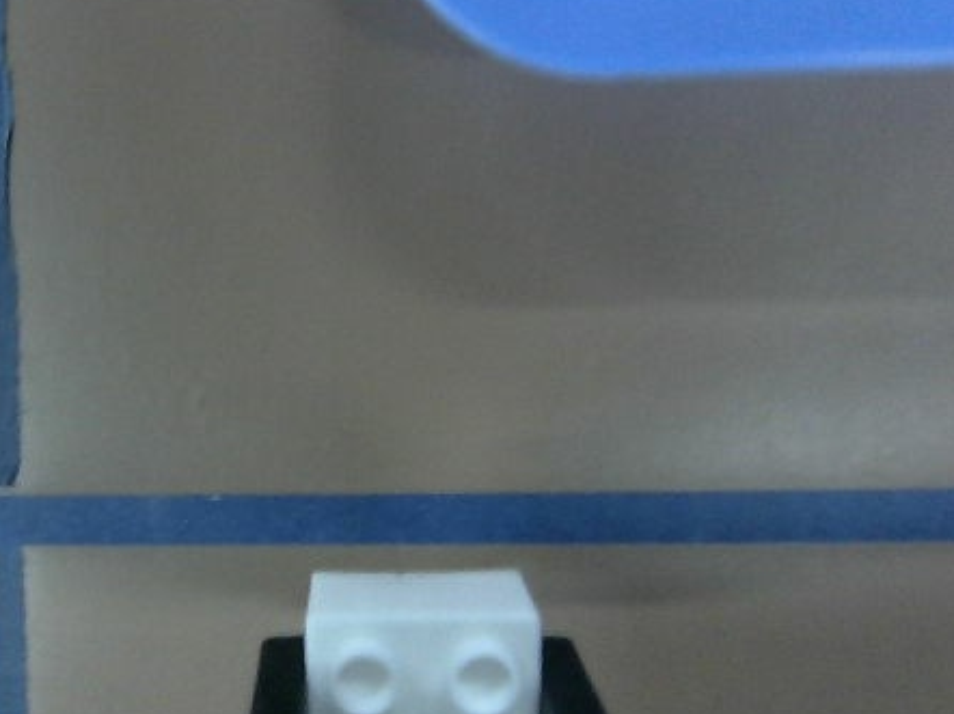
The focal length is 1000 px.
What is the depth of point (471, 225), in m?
0.18
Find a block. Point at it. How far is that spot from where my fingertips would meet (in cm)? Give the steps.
Where the fingertips would meet: pixel (426, 692), depth ≈ 16.0 cm
Block: pixel (421, 663), depth ≈ 14.1 cm
Ahead = object depth − fingertip depth = 14.1 − 16.0 = -1.9 cm
Right of the fingertips ≈ -0.2 cm
Down from the fingertips ≈ -1.1 cm
Distance = √(ahead² + right² + down²) = √((-1.9)² + (-0.2)² + (-1.1)²) = 2.2 cm
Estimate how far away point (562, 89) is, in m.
0.18
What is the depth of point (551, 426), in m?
0.18
